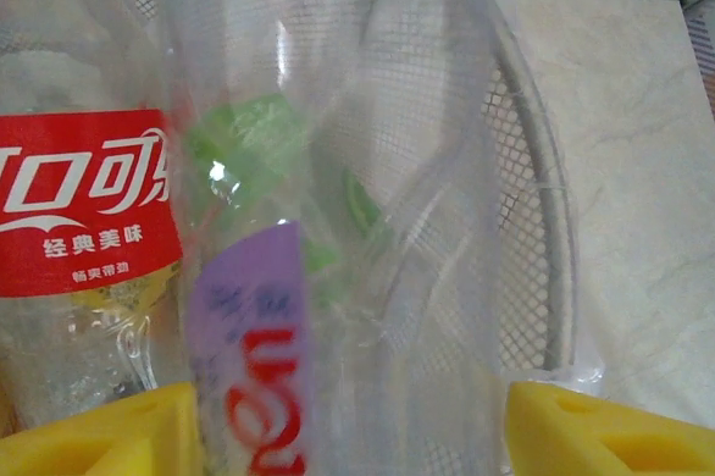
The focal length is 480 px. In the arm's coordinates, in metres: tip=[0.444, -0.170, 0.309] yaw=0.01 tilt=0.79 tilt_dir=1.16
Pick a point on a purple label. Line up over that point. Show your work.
Purple label: at (245, 325)
Where the gripper would land: (206, 365)
Error right in the picture ≈ -0.024 m (measured parallel to the ground, though from here the point appears right of the landing spot)
Error up in the picture ≈ 0.015 m
Picture right, in the arm's axes = (cos(yaw), sin(yaw)) = (cos(0.01), sin(0.01)) = (1.000, 0.010)
Picture up, in the arm's axes = (-sin(yaw), cos(yaw)) = (-0.010, 1.000)
Move = error right × picture right + error up × picture up = -0.024 × (1.000, 0.010) + 0.015 × (-0.010, 1.000) = (-0.024, 0.015) m
Target = tip + move = (0.444, -0.170) + (-0.024, 0.015) = (0.420, -0.155) m
Distance to move = √((-0.024)² + 0.015²) = 0.028 m
Lined up already (within 0.02 m)? 0.028 ≥ 0.02, so no
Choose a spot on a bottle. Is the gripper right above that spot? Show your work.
Bottle: at (75, 252)
Where the gripper would land: (206, 365)
Error right in the picture ≈ -0.058 m
Error up in the picture ≈ 0.037 m
Picture right, in the arm's axes = (cos(yaw), sin(yaw)) = (cos(0.01), sin(0.01)) = (1.000, 0.010)
Picture up, in the arm's axes = (-sin(yaw), cos(yaw)) = (-0.010, 1.000)
Move = error right × picture right + error up × picture up = -0.058 × (1.000, 0.010) + 0.037 × (-0.010, 1.000) = (-0.058, 0.036) m
Target = tip + move = (0.444, -0.170) + (-0.058, 0.036) = (0.386, -0.134) m
Distance to move = √((-0.058)² + 0.036²) = 0.068 m
Lined up (within 0.02 m)? 0.068 ≥ 0.02, so no
